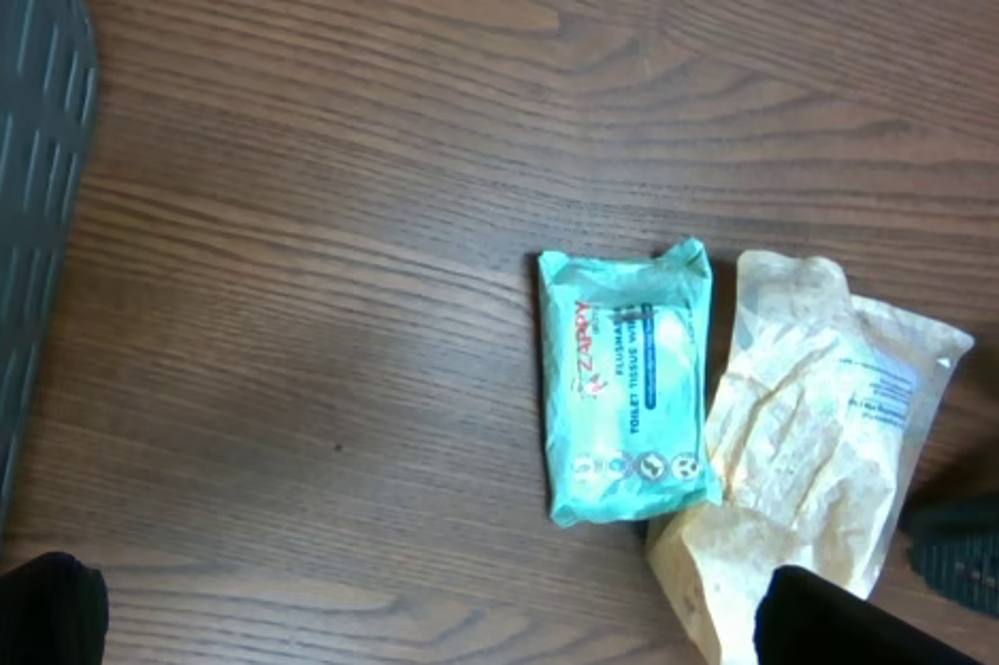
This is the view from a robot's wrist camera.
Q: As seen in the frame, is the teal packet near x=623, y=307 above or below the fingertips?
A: Above
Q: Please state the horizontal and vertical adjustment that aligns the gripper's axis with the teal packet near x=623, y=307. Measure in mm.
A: Right by 88 millimetres, down by 46 millimetres
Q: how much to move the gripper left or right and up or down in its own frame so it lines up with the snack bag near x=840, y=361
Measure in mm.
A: Right by 181 millimetres, down by 63 millimetres
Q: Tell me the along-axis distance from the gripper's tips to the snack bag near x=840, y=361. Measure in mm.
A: Roughly 197 millimetres
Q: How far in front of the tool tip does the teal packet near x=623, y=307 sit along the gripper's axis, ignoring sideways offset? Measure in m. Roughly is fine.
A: Roughly 0.22 metres
